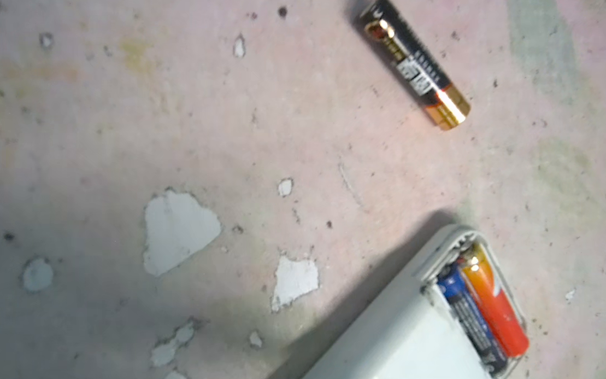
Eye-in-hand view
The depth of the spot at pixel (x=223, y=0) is 97 mm.
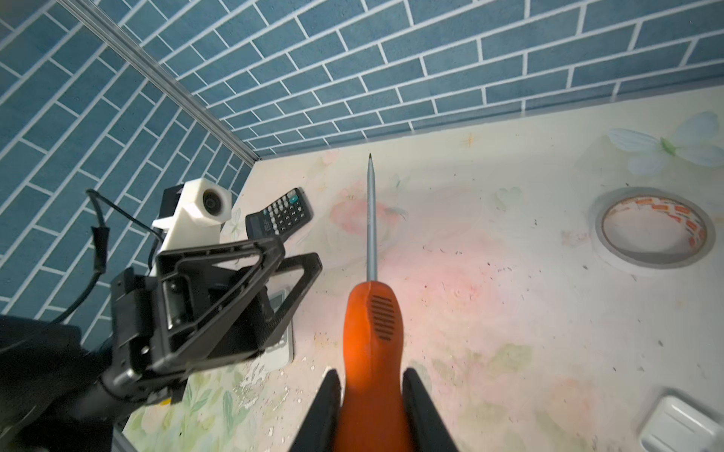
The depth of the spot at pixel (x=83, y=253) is 544 mm.
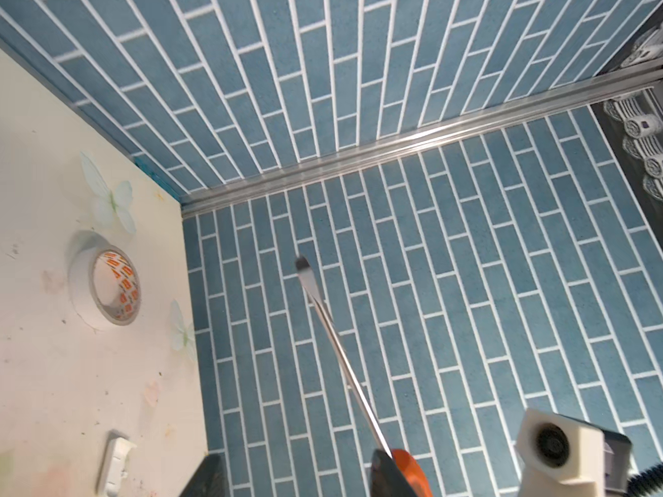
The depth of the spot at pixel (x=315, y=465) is 592 mm.
